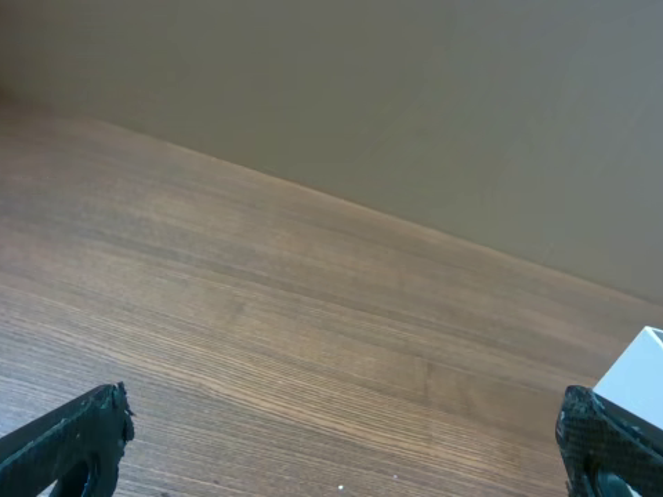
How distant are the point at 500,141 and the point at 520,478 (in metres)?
0.41

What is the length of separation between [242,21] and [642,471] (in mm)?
593

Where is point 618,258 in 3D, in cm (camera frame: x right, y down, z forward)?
(40.8, 1.5, 62.1)

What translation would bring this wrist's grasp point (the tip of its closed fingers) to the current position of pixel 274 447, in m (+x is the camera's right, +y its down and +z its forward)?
(-0.037, 0.090, 0.182)

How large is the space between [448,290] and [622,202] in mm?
292

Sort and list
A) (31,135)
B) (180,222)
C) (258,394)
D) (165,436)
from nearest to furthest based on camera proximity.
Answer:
(165,436)
(258,394)
(180,222)
(31,135)

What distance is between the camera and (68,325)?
0.31 m

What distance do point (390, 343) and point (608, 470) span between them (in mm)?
320

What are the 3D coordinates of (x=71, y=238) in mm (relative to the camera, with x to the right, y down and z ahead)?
(-226, -9, 395)

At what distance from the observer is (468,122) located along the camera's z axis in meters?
0.56

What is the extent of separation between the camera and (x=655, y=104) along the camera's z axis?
0.52m

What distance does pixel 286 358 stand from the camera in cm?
34.5

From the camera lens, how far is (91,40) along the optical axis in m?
0.58

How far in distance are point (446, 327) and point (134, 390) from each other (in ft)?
0.93

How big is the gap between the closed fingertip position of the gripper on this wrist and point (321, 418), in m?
0.23

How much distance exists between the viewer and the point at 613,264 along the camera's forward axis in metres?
0.63

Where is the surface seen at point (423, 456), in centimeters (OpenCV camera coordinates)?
(6.3, 14.2, 30.2)

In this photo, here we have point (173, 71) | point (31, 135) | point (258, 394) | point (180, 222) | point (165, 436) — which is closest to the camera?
point (165, 436)

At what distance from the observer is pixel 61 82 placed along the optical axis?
61.3 cm

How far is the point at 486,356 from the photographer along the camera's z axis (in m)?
0.41

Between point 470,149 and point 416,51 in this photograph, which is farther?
point 470,149

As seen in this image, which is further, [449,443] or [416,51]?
[416,51]

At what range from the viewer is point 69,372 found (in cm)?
28.3

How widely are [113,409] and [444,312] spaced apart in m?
0.40

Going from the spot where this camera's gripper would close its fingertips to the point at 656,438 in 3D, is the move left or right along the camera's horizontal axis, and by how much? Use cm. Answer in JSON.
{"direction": "right", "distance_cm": 4.9}

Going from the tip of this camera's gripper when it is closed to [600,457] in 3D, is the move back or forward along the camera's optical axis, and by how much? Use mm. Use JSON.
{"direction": "back", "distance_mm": 17}

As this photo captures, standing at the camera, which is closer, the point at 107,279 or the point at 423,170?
the point at 107,279
